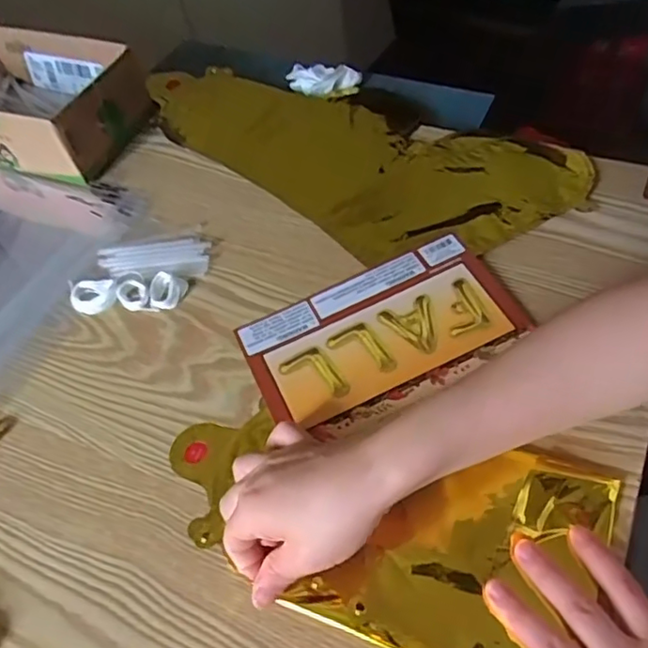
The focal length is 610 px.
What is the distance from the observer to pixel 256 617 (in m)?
0.342

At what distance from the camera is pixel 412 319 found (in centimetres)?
44.5

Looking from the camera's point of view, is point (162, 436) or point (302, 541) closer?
point (302, 541)

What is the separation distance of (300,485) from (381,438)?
4.9 centimetres

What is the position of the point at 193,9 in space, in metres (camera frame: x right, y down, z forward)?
(-0.236, -0.584, 1.178)

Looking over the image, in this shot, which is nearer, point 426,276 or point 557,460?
point 557,460

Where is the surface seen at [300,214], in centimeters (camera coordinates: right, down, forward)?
(-1.8, -9.4, 53.4)

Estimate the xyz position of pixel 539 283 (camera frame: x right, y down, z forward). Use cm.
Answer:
(16.8, -3.1, 45.5)

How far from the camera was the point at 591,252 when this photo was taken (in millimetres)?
467

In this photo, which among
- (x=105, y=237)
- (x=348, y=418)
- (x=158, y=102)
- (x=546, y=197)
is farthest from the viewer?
(x=158, y=102)

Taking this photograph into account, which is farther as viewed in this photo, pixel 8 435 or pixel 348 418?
pixel 8 435

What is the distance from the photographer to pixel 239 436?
406 mm

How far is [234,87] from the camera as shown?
0.660m

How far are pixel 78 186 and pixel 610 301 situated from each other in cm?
49.8

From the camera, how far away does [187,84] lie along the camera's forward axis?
0.675m

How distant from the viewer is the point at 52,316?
513 millimetres

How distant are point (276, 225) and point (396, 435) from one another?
0.914 ft

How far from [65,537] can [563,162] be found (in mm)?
487

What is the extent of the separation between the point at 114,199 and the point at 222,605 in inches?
15.36

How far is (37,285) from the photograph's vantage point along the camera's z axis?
0.538 metres

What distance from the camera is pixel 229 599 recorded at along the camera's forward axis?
0.350m

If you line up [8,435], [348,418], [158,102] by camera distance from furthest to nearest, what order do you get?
[158,102] → [8,435] → [348,418]

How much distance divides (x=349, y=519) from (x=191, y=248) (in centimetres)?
30.4
